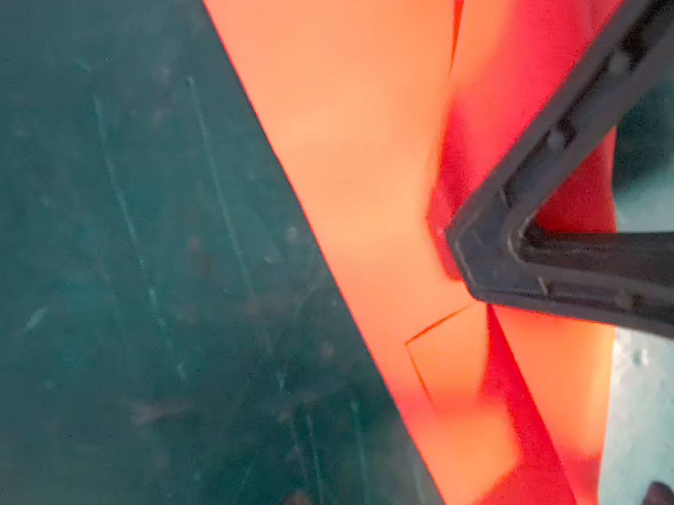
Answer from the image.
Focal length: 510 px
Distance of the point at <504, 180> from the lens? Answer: 0.079 meters.
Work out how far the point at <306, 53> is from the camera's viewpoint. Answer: 0.095 meters.
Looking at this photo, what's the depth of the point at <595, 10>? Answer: 0.094 meters.
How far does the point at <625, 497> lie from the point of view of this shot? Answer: 0.111 meters.
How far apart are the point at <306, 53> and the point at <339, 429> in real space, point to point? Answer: 0.067 meters.
